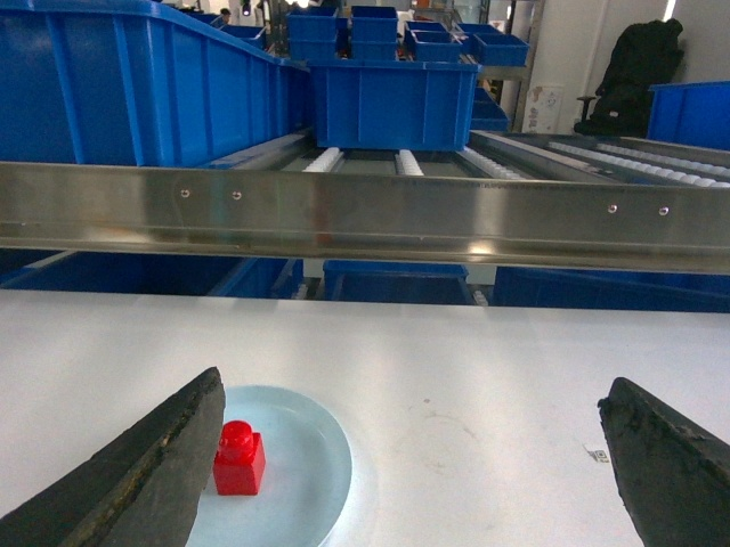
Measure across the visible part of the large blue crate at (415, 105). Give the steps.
Actual span ≈ 32.4 cm
Endpoints: (315, 104), (471, 107)
Apparent span = sqrt((471 - 315)^2 + (107 - 104)^2) = 156 px
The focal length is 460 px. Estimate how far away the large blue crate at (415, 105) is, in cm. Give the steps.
Depth = focal length * actual span / apparent span = 460 * 32.4 / 156 = 95.5 cm
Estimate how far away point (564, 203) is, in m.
0.504
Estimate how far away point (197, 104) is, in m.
0.575
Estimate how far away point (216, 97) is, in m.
0.632
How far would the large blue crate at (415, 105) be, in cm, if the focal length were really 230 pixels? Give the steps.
Depth = focal length * actual span / apparent span = 230 * 32.4 / 156 = 47.8 cm
